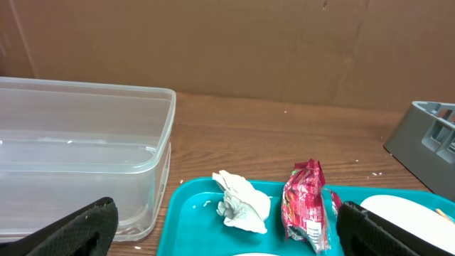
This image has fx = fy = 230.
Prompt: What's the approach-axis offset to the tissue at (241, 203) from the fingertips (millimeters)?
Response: Close to 126 mm.

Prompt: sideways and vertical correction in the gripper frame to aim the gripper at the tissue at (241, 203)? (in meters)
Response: Move the gripper 0.015 m right and 0.117 m down.

